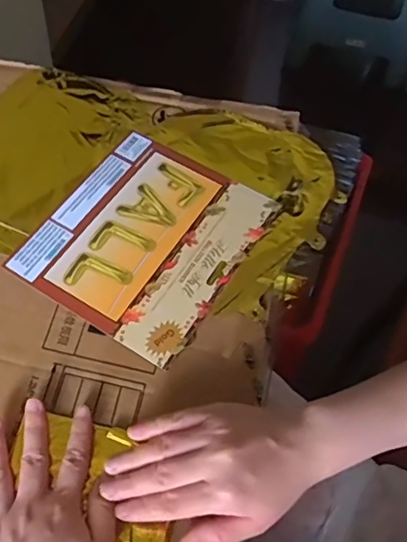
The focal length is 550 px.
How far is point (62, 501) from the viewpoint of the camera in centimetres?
34.5

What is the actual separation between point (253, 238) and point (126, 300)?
0.419 feet

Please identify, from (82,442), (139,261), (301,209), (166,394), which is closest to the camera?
(82,442)

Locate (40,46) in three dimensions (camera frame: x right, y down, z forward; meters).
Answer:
(-0.418, -0.571, 1.423)

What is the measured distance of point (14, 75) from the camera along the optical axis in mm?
588

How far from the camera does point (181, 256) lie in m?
0.48

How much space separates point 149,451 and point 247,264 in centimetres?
18.6

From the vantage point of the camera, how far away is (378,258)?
183.8cm

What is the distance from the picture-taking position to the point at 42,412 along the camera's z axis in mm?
383

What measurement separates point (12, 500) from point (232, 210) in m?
0.30

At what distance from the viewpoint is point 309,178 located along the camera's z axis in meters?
0.55

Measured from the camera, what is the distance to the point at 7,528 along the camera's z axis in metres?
0.33

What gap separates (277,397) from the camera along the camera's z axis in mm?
566

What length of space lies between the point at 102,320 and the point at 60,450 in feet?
0.34

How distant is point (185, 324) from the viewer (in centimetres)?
44.2

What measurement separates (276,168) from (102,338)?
0.24 meters

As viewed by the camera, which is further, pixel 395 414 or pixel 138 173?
pixel 138 173

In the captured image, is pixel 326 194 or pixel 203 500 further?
pixel 326 194

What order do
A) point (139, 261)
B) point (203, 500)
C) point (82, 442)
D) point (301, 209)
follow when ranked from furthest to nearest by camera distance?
point (301, 209) → point (139, 261) → point (82, 442) → point (203, 500)

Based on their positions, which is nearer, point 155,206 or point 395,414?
point 395,414

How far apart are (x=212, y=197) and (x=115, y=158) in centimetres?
10.0

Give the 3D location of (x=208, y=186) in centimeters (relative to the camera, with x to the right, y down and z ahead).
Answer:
(0.3, -7.8, 51.9)

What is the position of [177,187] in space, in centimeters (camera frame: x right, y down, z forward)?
(-2.5, -7.7, 51.7)
